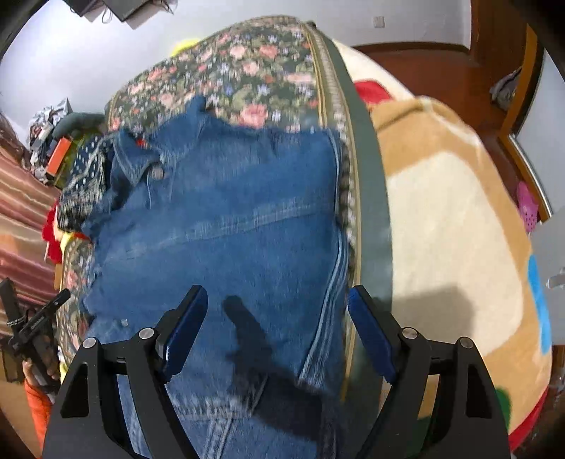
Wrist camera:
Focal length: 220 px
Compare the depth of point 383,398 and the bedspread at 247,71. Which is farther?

The bedspread at 247,71.

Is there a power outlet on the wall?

Yes, there is an outlet on the wall near the top of the photo.

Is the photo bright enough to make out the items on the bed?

Yes, the scene is well lit and the items on the bed are easy to make out.

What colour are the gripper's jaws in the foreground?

The gripper's jaws are black.

